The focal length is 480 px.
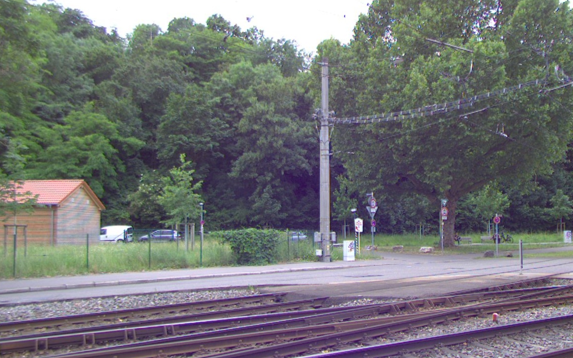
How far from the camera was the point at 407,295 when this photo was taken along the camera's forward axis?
10.6 metres

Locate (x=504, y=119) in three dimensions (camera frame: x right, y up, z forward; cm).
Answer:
(1457, 387, 3151)

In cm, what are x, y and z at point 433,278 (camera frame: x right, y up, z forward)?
(440, -284, 1396)

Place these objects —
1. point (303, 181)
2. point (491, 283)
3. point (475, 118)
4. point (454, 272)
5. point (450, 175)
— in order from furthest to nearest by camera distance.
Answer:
1. point (303, 181)
2. point (450, 175)
3. point (475, 118)
4. point (454, 272)
5. point (491, 283)

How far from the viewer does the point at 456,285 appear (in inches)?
484

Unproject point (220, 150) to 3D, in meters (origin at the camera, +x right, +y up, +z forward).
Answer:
(-7.21, 2.95, 54.48)

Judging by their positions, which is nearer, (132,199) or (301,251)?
(301,251)

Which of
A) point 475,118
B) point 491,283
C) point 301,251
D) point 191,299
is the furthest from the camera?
point 475,118

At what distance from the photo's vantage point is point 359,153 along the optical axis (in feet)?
140

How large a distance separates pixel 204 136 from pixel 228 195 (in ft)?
24.2

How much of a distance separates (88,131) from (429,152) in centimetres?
3514

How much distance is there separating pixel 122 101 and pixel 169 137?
744 centimetres

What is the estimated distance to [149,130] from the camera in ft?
201

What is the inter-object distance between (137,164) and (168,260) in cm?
3717

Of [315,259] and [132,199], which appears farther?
[132,199]

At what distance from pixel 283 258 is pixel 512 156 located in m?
26.0

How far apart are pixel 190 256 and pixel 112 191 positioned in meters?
35.5

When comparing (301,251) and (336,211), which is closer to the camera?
(301,251)

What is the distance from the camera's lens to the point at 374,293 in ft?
36.1

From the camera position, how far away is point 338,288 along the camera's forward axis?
38.7ft

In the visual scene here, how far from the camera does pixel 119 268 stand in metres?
20.6

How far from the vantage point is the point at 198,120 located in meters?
53.3

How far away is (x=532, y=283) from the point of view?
12.7 m
